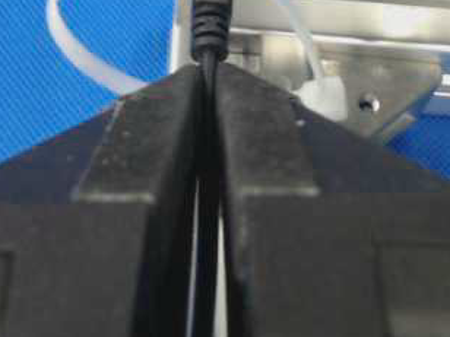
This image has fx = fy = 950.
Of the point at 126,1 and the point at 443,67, the point at 443,67 is higher.
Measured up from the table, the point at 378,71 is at 2.6 cm.
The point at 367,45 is 3.0 cm above the table.
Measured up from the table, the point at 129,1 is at 0.0 cm.
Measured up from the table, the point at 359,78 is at 2.6 cm.
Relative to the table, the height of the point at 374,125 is 2.5 cm.
